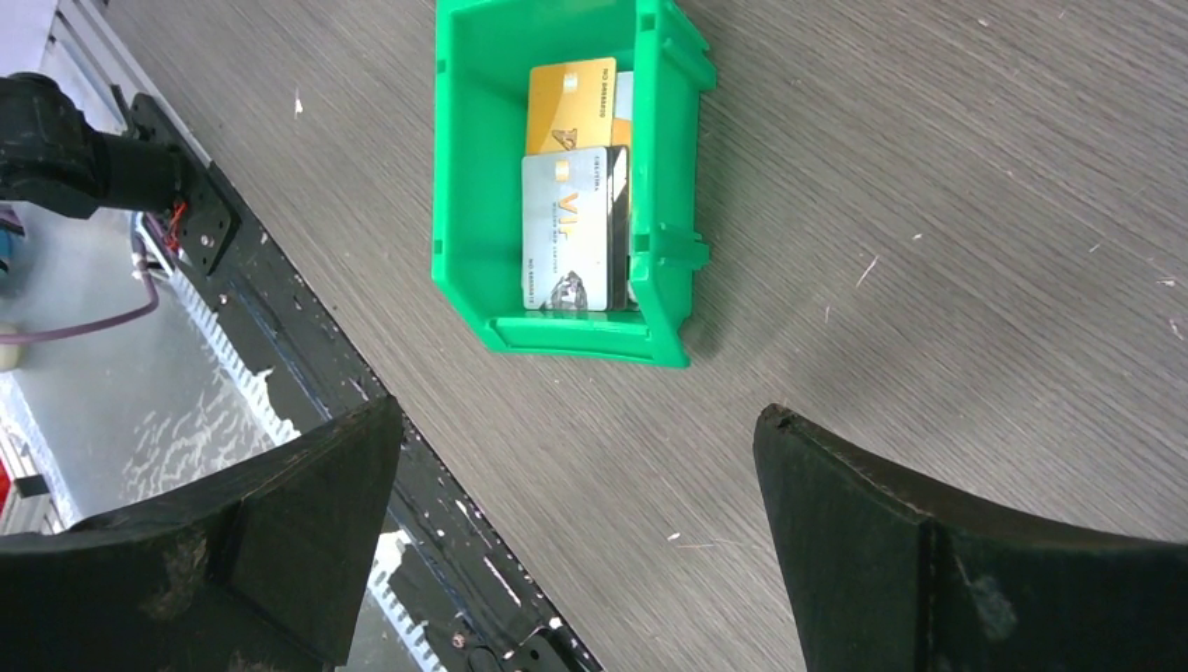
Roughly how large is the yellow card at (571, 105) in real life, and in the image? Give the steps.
True size ≈ 4.7 cm
Opposite edges: (571, 62), (571, 149)
Size in the image = 149 - 62 = 87 px
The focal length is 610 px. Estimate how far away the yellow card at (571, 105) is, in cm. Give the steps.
Depth = focal length · true size / size in the image = 610 · 4.7 / 87 = 33.0 cm
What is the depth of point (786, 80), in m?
0.293
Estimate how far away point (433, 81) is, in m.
0.403
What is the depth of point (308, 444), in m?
0.113
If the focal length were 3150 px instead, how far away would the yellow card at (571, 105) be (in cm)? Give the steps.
Depth = focal length · true size / size in the image = 3150 · 4.7 / 87 = 170.2 cm
